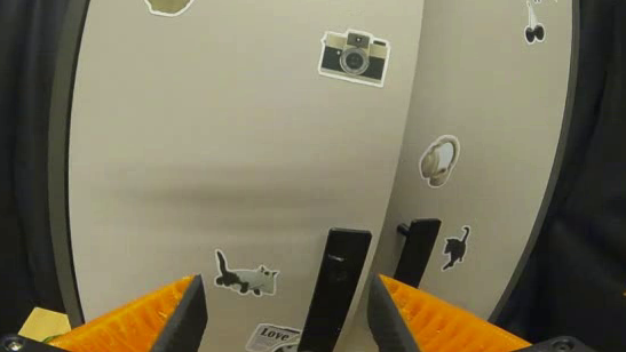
* **farther-by the spot at pixel column 576, row 135 vs the spot at pixel column 182, row 28 (cm):** 42.6
* **Distance (the spot at pixel column 71, row 348, the spot at pixel column 576, row 135) (cm):** 84.5
* **range offset the spot at pixel column 42, row 132 behind the spot at pixel column 113, row 62 (cm):** 48.9
